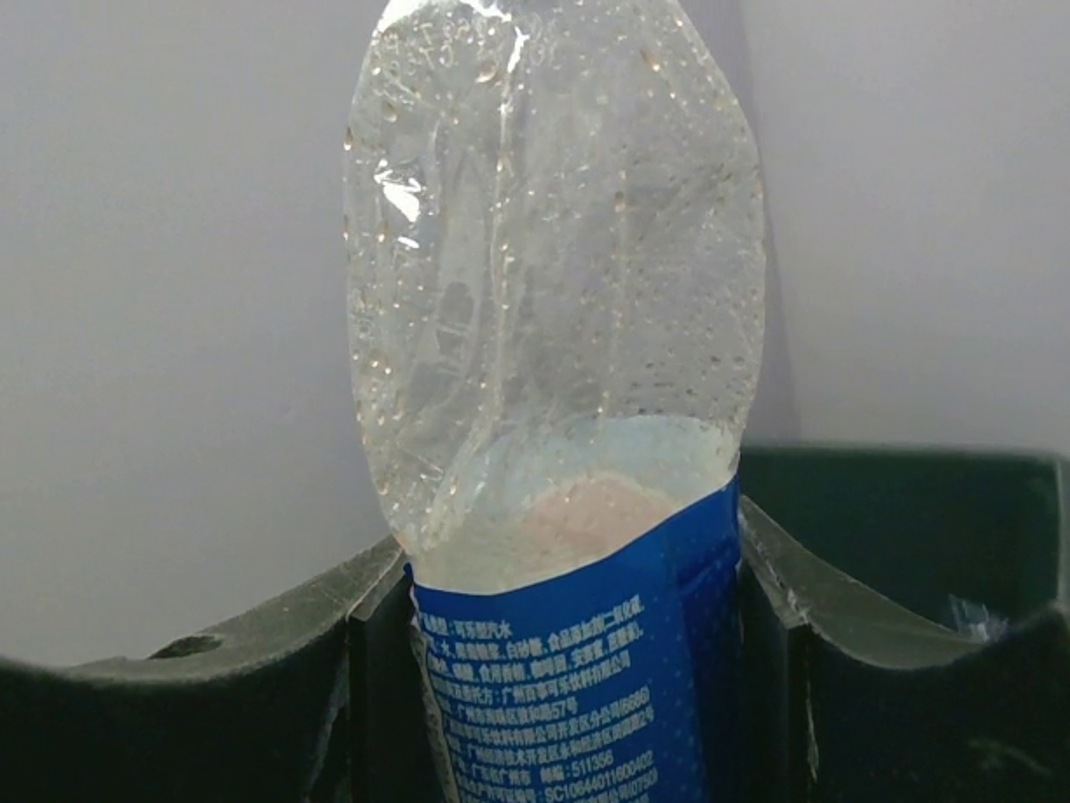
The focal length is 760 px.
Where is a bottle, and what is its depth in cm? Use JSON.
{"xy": [557, 217], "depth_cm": 9.0}
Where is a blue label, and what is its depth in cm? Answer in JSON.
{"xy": [576, 664], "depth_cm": 8.6}
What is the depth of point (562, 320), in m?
0.091
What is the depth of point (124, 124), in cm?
47.2
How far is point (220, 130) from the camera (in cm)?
49.1
